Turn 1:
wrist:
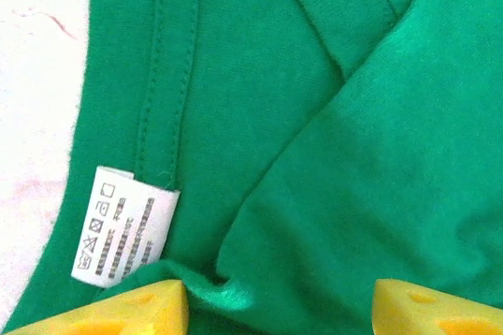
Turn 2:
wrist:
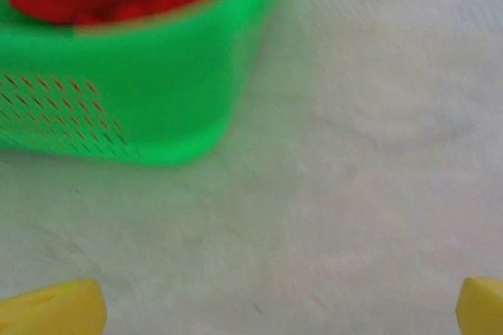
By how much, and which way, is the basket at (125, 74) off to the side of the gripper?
5.2 cm to the left
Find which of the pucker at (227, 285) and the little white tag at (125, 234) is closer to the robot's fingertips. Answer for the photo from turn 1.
the pucker
